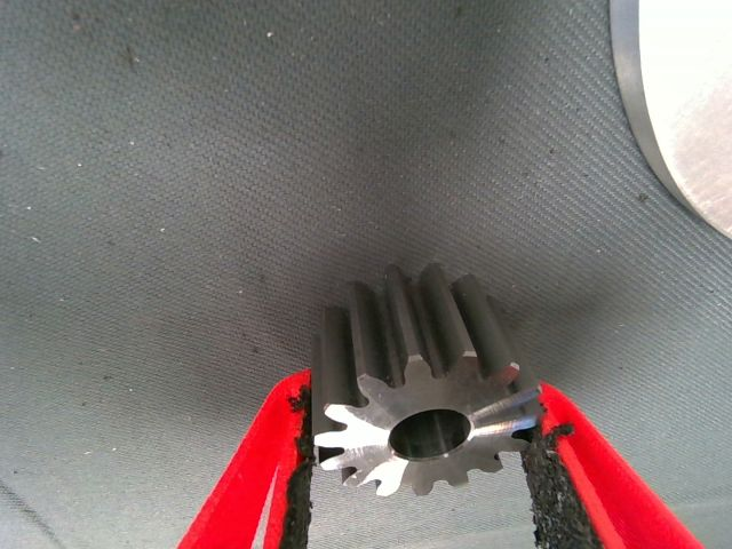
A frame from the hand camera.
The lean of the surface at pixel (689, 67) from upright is 81 degrees.
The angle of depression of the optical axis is 54 degrees.
